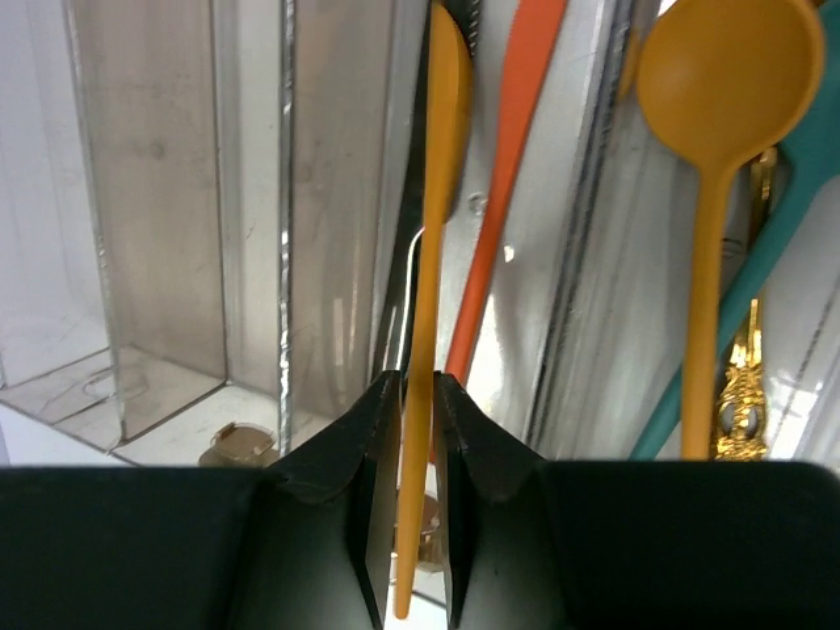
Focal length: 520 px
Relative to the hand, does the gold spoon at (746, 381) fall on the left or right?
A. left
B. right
B
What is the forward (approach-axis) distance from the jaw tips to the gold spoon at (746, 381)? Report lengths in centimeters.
0.7 cm
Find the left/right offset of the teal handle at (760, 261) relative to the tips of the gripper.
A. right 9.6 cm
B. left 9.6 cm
A
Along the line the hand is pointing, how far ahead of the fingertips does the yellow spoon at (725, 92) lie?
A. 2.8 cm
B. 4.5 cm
B
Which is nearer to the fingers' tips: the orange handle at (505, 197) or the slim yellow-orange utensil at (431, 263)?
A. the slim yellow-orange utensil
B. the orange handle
A
